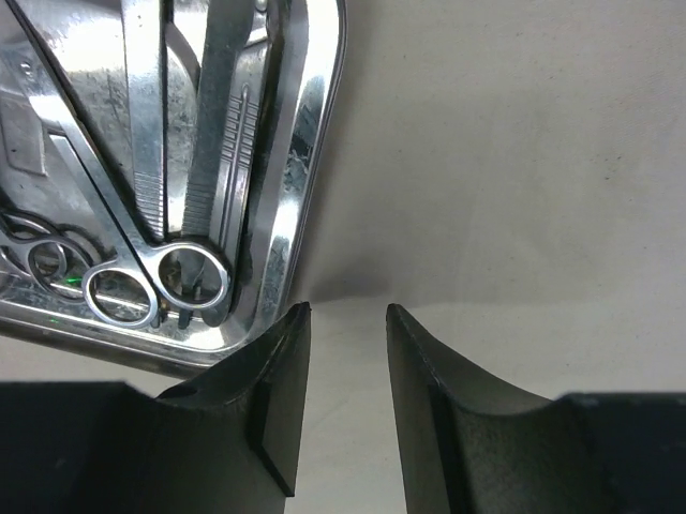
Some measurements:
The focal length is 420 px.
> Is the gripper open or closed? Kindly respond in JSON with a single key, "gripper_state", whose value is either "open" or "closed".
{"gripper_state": "open"}
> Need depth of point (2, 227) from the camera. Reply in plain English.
Looking through the camera, point (2, 227) is about 0.148 meters away.
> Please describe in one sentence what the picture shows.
The picture shows a shiny metal tray holding several metal instruments, some with ring handles, on a pale surface, with the two dark fingers of a gripper at the lower edge of the view.
